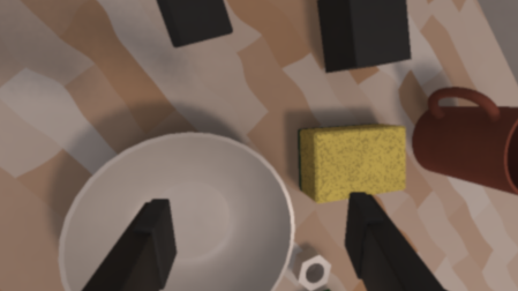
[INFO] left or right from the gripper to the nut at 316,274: right
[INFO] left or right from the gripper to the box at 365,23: right
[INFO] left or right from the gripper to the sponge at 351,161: right
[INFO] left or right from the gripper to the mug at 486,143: right
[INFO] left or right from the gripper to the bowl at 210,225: left
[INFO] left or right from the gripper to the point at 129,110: left
